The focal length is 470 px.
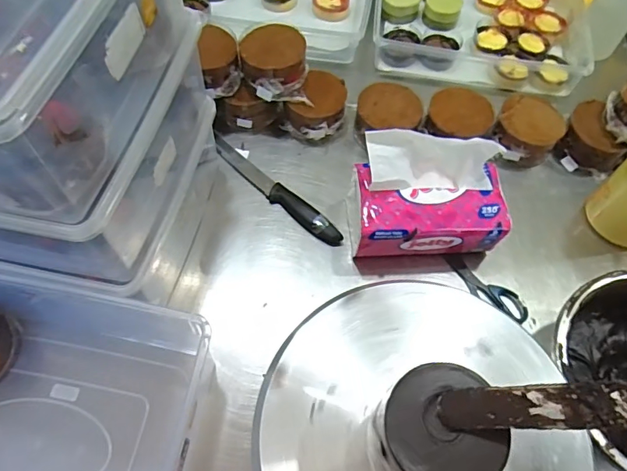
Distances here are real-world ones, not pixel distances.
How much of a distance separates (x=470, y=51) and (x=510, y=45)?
72mm

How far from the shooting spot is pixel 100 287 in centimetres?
47.7

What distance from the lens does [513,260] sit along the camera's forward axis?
647mm

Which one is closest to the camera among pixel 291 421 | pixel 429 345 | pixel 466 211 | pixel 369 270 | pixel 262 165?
pixel 291 421

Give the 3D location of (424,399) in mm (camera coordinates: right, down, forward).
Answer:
(87, 129, 368)

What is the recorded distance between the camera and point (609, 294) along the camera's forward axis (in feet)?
1.862

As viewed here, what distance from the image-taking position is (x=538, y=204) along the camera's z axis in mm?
700

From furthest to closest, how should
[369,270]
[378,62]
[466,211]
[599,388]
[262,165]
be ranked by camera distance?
[378,62] → [262,165] → [369,270] → [466,211] → [599,388]

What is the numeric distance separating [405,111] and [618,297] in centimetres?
36.6

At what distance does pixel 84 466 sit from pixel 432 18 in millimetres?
848

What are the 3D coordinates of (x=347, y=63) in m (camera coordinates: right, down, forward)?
(0.058, -0.301, 0.819)

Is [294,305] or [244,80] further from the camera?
[244,80]

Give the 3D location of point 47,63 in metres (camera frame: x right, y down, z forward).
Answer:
(-0.165, -0.106, 0.291)

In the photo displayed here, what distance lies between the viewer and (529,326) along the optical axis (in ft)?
1.964

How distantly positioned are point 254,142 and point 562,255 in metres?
0.477

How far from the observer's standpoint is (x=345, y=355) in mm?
446

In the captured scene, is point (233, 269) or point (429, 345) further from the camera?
point (233, 269)

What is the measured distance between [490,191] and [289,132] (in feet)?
1.021

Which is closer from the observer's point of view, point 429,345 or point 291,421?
point 291,421

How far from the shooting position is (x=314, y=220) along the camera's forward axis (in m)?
0.645

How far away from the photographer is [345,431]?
0.413 metres

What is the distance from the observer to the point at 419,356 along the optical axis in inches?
17.98

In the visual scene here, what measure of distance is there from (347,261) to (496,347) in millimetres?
235
